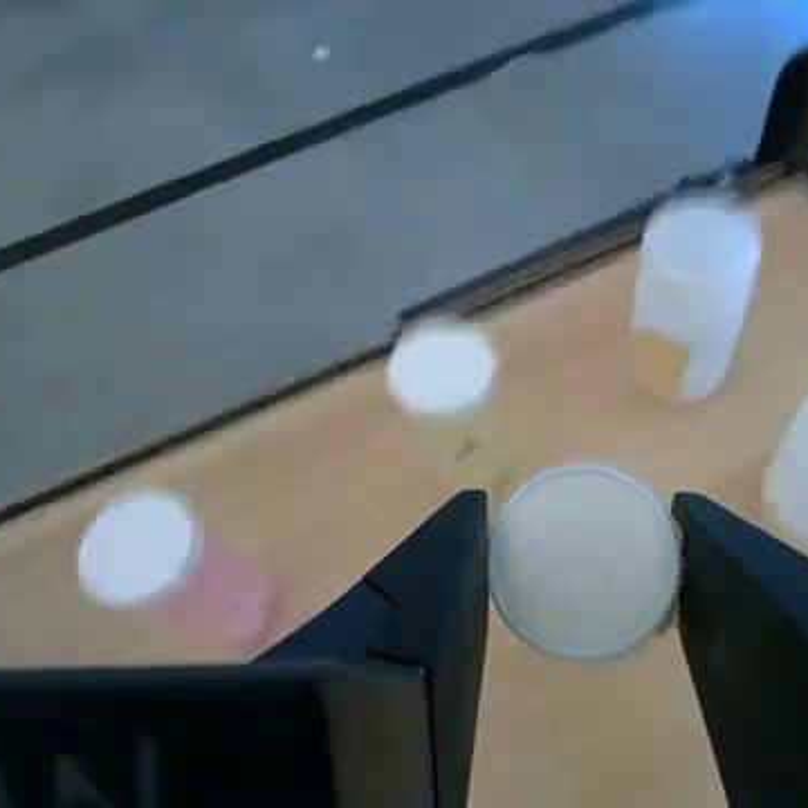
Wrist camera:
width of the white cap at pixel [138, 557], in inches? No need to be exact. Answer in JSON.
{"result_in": 1}

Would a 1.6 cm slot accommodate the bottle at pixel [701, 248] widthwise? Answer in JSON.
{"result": false}

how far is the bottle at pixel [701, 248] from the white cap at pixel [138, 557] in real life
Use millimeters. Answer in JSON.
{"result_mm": 158}

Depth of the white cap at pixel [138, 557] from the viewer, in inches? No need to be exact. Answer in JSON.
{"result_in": 6}

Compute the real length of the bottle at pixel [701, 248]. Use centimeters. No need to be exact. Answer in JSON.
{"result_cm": 7}

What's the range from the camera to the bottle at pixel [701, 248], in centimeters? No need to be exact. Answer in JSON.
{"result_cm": 19}

